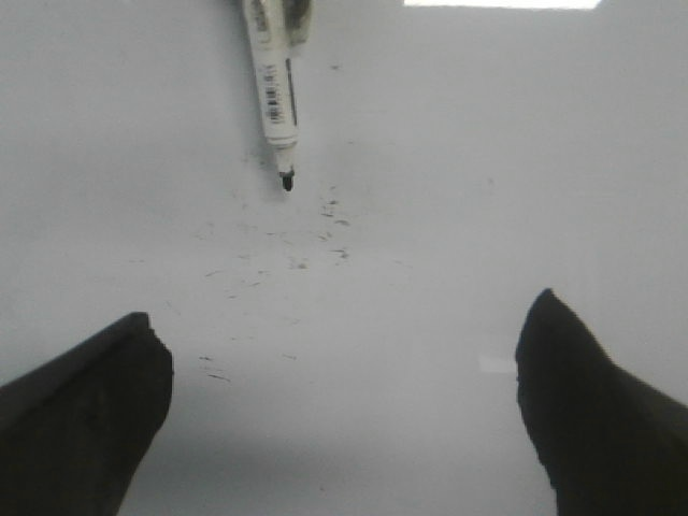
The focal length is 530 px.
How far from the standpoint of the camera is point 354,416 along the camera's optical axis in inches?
12.27

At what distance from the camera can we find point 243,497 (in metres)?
0.34

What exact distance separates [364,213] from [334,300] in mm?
52

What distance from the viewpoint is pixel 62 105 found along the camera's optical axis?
0.817 ft

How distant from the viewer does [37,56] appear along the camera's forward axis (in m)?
0.24

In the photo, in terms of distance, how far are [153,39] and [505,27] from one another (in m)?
0.15

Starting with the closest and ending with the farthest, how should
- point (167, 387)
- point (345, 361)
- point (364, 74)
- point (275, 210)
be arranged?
point (167, 387) → point (364, 74) → point (275, 210) → point (345, 361)

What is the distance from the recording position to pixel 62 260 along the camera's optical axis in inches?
11.03

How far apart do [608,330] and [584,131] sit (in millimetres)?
110

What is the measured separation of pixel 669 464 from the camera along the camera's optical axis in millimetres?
64

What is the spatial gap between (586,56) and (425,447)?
230 millimetres

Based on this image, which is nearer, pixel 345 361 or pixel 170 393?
pixel 170 393

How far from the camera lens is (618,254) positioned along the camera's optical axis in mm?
267

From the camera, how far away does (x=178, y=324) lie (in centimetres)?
29.2

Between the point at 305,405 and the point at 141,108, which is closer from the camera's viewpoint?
the point at 141,108

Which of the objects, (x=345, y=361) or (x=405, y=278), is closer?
(x=405, y=278)

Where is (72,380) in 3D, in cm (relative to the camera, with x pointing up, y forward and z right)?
(-2.2, 7.9, -4.0)

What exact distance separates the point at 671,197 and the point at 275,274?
0.650 ft

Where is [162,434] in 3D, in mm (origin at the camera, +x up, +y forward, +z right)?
(-122, 323, -111)

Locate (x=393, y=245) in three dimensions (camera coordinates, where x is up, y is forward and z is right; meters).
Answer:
(-0.006, 0.269, 0.025)

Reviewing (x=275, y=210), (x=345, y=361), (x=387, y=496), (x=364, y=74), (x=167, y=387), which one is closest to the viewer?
(x=167, y=387)

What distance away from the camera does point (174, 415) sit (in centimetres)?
31.7

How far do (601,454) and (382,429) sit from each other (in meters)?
0.25
